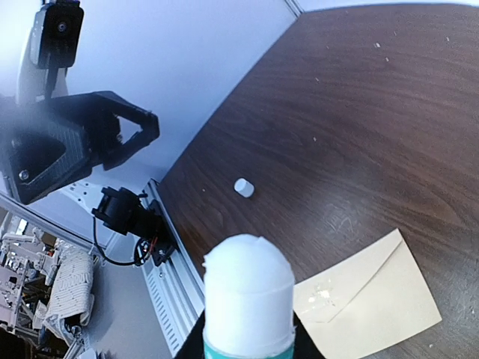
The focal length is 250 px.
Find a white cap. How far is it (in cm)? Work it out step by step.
Location: (243, 187)
Endpoints: (236, 182), (252, 194)
Size in the image = √((252 − 236)² + (194 − 182)²) = 20 px
True size ≈ 3.3 cm
Distance = focal length × true size ÷ size in the image = 250 × 3.3 ÷ 20 = 41.2 cm
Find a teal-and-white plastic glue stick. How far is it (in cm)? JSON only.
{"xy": [248, 277], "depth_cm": 4.6}
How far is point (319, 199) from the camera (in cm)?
32.6
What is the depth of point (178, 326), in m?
0.361
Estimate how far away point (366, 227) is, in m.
0.263
